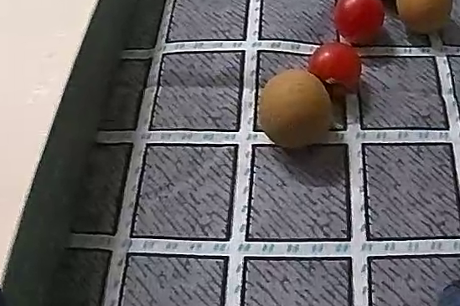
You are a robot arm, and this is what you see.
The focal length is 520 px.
What's the range from the camera to the red tomato located at (x=337, y=64)?
approx. 18 centimetres

check: width of the tan round fruit located at (x=295, y=106) < 1.2 centimetres? Yes or no?
no

